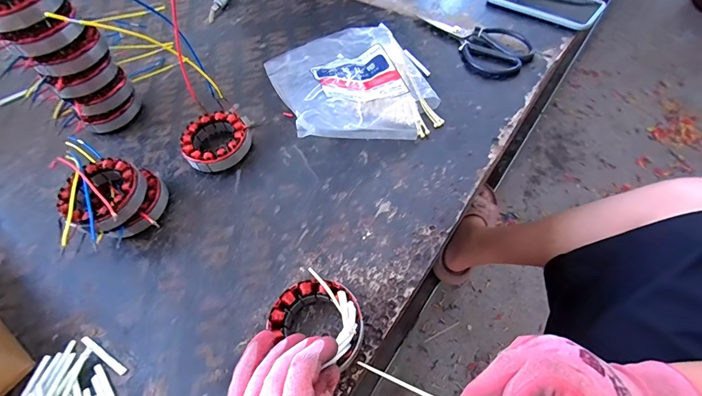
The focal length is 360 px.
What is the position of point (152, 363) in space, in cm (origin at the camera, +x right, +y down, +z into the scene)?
(-19.3, 16.1, 35.6)

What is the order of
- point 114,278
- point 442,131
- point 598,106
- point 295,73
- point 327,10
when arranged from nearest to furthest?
point 114,278 → point 442,131 → point 295,73 → point 327,10 → point 598,106

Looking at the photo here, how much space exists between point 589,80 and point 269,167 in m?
1.247

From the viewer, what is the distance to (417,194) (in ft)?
1.417

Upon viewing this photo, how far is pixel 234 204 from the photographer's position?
1.467 ft

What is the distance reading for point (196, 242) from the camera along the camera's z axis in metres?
0.424

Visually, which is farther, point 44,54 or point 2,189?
point 2,189

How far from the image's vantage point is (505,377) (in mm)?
228

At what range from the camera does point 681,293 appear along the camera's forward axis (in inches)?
15.24

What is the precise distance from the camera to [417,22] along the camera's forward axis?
60.2 centimetres

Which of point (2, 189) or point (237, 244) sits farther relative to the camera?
point (2, 189)

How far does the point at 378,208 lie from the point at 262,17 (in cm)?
45.9

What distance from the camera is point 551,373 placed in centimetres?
20.8

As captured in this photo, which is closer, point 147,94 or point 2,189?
point 2,189

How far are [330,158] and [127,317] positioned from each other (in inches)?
11.40

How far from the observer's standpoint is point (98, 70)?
1.573 feet

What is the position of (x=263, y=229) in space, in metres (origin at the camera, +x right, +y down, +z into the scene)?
(-0.102, 0.037, 0.424)

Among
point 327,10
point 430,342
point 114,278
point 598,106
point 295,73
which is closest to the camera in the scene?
point 114,278

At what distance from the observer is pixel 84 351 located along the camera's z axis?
0.362 metres

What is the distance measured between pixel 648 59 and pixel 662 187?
1.098 metres

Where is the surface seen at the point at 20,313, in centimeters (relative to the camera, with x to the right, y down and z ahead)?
(-35.8, 12.5, 39.6)

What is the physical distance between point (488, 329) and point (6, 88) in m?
1.081

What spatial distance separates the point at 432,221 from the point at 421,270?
0.195 ft
